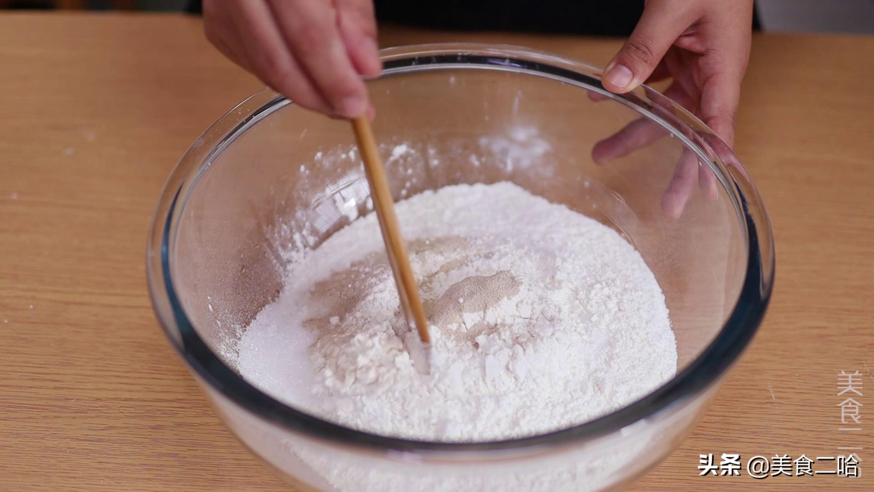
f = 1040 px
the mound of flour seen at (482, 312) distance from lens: 479 millimetres.
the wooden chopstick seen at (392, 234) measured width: 7 millimetres.
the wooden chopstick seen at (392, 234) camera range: 439 millimetres.
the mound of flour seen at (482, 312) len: 198 millimetres.
